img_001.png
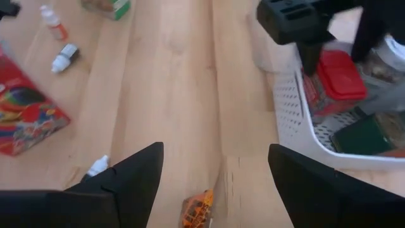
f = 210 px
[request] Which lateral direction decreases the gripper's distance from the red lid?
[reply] right
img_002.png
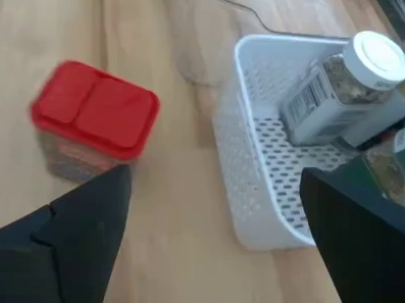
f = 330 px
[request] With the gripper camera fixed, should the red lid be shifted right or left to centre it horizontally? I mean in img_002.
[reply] right
